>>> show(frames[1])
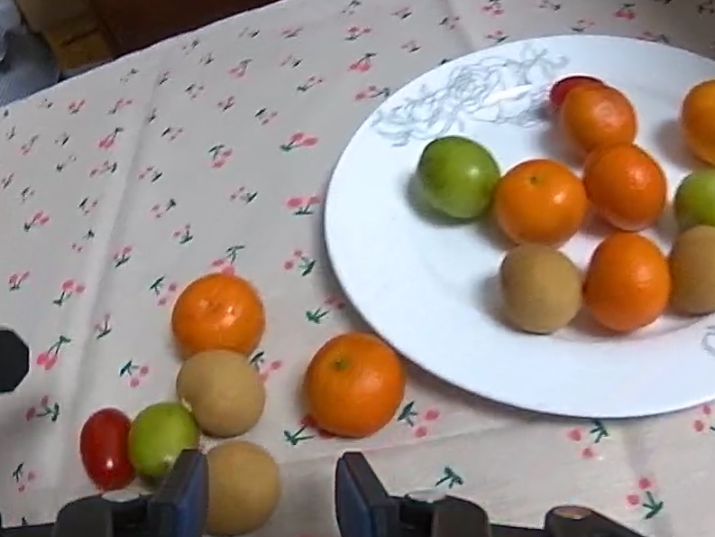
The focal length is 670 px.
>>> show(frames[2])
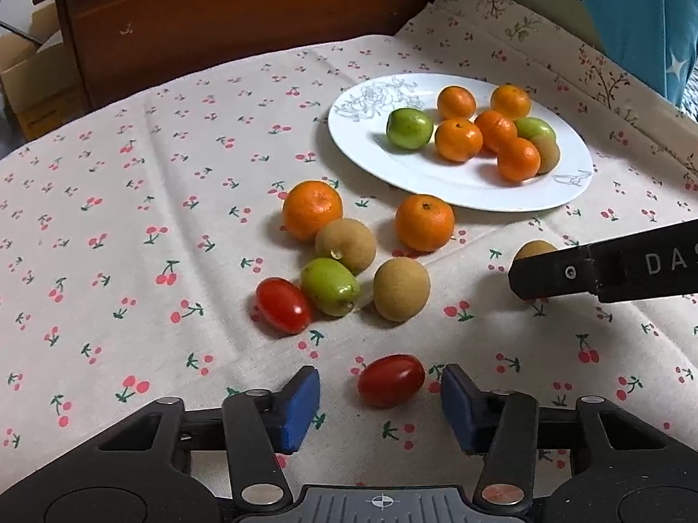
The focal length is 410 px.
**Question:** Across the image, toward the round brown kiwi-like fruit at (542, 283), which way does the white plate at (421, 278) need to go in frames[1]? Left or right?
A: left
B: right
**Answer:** B

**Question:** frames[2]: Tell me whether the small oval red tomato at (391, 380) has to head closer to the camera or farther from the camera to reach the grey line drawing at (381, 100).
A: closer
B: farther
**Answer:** B

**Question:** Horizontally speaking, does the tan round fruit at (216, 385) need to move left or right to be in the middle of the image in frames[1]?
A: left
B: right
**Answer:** B

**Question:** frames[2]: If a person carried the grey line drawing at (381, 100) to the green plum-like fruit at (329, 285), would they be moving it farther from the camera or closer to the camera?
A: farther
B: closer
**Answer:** B

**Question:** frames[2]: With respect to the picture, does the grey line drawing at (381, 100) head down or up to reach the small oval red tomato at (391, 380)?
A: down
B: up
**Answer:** A

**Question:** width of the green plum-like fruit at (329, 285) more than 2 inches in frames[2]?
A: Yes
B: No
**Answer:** B

